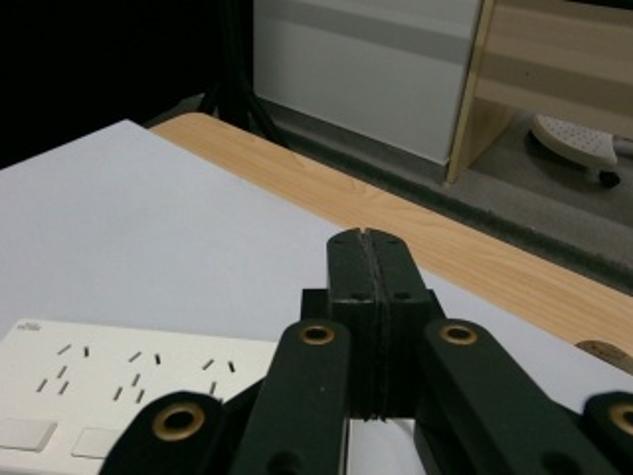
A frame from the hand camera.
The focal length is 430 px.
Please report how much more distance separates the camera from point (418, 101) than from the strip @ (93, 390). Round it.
115 cm more distance.

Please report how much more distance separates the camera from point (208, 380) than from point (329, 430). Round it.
19 cm more distance.

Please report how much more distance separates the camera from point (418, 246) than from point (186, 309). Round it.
8 cm more distance.

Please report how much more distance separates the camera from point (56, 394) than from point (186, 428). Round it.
18 cm more distance.

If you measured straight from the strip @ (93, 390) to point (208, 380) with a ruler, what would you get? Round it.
Close to 6 cm.

